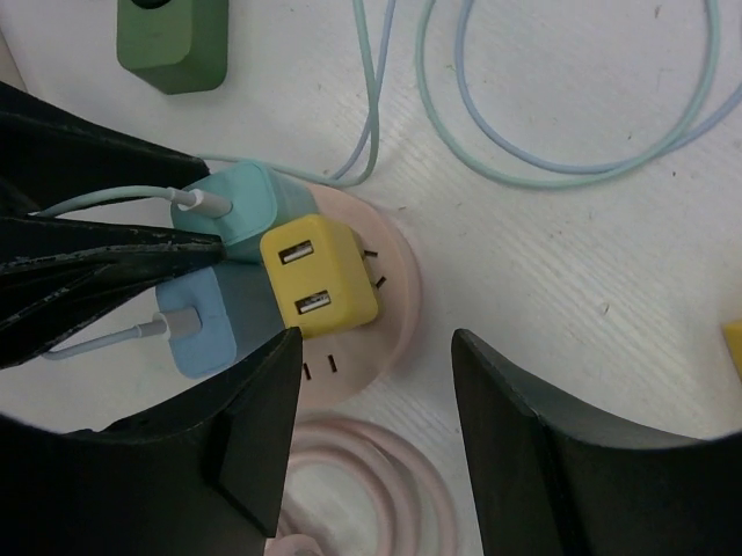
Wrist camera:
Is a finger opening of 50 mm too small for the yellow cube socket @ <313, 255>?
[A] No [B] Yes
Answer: [A] No
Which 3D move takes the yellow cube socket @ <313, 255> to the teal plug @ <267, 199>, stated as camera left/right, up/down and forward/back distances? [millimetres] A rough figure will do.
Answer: Left: 17 mm / up: 20 mm / forward: 7 mm.
